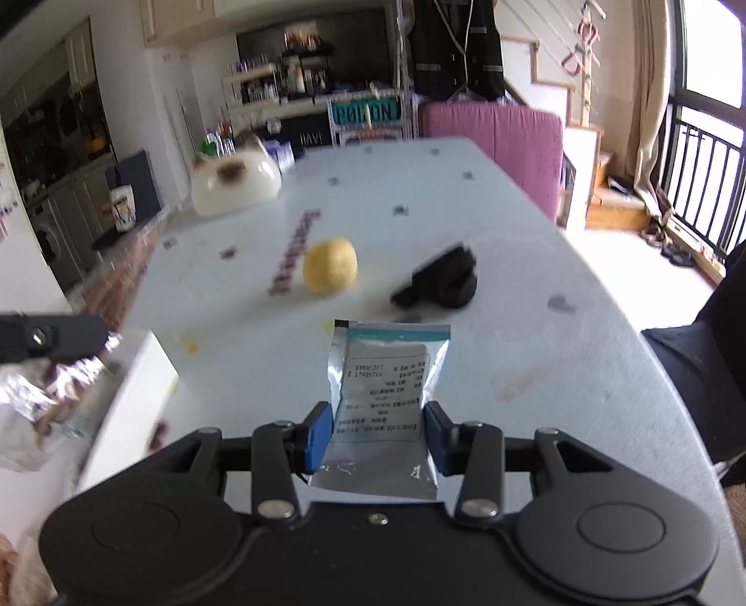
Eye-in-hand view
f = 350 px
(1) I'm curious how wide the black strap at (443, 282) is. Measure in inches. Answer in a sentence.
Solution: The black strap at (443, 282) has a width of 1.9in.
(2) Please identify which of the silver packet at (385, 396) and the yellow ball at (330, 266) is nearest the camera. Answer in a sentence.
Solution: Of the silver packet at (385, 396) and the yellow ball at (330, 266), nearest the camera position is the silver packet.
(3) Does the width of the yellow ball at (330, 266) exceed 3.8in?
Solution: No
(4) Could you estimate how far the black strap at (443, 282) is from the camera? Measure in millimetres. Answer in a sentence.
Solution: In this image, the depth of the black strap at (443, 282) is roughly 304mm.
